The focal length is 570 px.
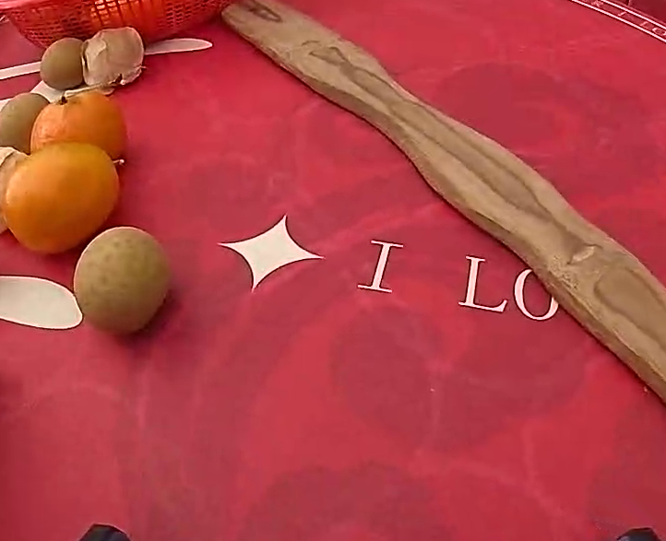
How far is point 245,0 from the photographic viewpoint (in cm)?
27.6

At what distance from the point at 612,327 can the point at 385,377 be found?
59 millimetres

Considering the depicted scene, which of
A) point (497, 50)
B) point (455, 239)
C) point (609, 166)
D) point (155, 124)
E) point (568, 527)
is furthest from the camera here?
point (497, 50)

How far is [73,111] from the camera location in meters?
0.173

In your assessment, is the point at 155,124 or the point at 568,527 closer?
the point at 568,527

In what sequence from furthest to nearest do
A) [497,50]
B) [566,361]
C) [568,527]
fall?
1. [497,50]
2. [566,361]
3. [568,527]

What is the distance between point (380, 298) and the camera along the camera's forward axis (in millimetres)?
150

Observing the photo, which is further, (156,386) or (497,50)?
(497,50)

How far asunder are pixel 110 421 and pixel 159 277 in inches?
1.48

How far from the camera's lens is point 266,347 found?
5.55 inches

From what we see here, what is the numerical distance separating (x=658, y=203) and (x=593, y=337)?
0.231ft

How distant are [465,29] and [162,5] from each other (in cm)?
14.3

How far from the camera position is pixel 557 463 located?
0.380 ft

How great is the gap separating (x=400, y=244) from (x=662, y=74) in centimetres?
18.9

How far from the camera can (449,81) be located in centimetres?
22.4

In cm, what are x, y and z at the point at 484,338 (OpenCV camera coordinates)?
(3.8, 1.7, 13.9)

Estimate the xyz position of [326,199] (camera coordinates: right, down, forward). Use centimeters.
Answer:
(-0.2, -2.2, 17.6)

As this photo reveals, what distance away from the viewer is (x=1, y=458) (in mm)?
123

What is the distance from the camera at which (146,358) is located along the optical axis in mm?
141

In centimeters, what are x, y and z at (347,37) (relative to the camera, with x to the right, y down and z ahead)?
(0.5, -11.1, 25.4)

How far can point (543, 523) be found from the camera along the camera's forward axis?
4.21 inches

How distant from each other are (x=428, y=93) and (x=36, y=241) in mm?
152

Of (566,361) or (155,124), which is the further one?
(155,124)
